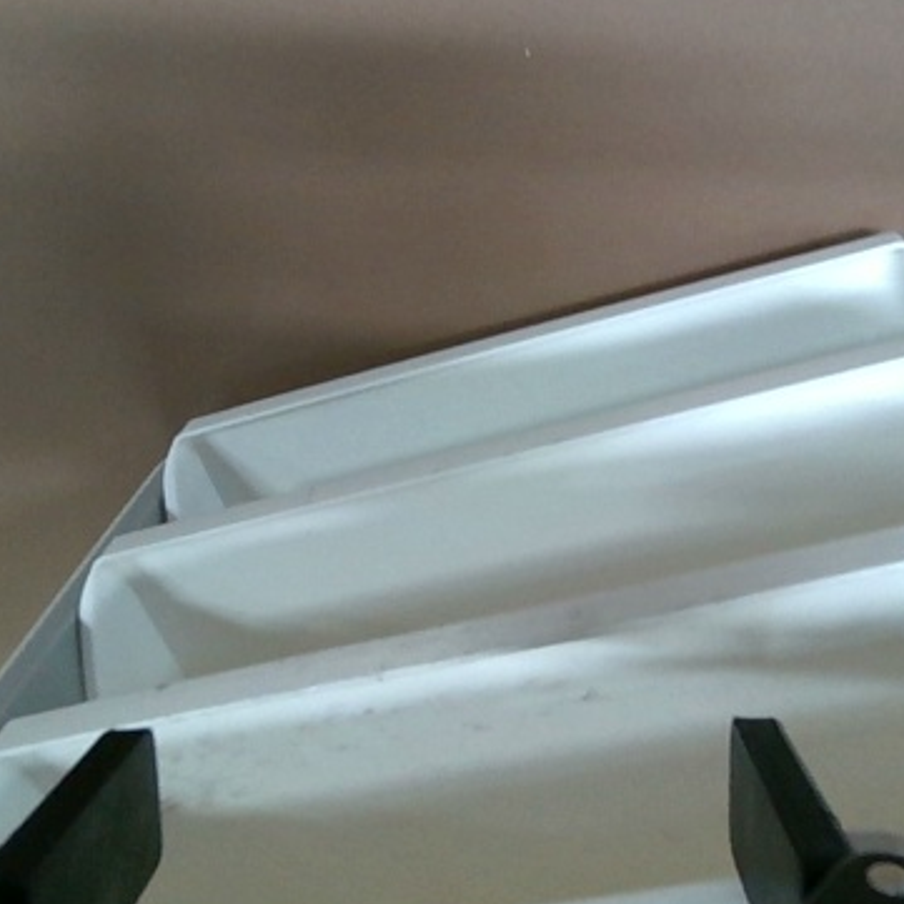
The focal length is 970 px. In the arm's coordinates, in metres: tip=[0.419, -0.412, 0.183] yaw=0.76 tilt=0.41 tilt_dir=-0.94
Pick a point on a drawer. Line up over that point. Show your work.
Drawer: at (579, 677)
Spot straight below the gripper: (506, 300)
Gap right in the picture ≈ 0.022 m
Gap up in the picture ≈ -0.017 m
Picture right, in the arm's axes = (cos(yaw), sin(yaw)) = (cos(0.76), sin(0.76)) = (0.725, 0.689)
Picture up, in the arm's axes = (-sin(yaw), cos(yaw)) = (-0.689, 0.725)
Move = gap right × picture right + gap up × picture up = 0.022 × (0.725, 0.689) + (-0.017) × (-0.689, 0.725) = (0.028, 0.003) m
Goal = tip + move = (0.419, -0.412) + (0.028, 0.003) = (0.447, -0.409) m
Distance to move = √(0.028² + 0.003²) = 0.028 m
Lined up already (within 0.02 m)? 0.028 ≥ 0.02, so no
